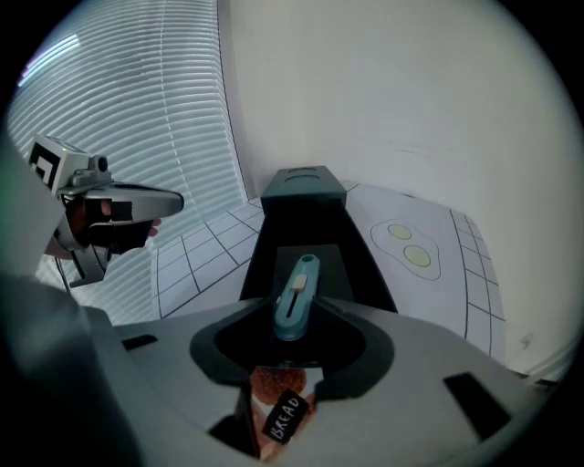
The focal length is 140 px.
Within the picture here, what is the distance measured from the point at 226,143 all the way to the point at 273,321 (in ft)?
1.436

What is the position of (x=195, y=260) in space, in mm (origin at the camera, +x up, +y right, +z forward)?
(-50, -172, 214)

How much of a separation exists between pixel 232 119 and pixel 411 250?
48.6 centimetres

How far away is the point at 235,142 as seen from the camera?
0.318 meters

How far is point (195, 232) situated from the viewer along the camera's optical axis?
290 millimetres

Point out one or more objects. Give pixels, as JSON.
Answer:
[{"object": "bread picture card", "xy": [283, 411]}]

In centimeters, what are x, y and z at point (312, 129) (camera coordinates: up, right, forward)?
(38.5, 7.5, 44.5)

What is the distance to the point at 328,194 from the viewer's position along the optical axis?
0.217 m

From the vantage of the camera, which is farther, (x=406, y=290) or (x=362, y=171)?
(x=362, y=171)

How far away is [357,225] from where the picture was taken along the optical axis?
9.73 inches

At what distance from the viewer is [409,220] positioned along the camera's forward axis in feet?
0.789

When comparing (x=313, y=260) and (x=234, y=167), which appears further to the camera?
(x=234, y=167)

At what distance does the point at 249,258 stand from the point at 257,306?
0.411ft

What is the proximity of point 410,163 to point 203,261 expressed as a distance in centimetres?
54.6

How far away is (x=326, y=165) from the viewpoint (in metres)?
0.490

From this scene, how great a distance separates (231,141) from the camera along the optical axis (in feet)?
1.064

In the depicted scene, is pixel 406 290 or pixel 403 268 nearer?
pixel 406 290

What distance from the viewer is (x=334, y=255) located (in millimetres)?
209
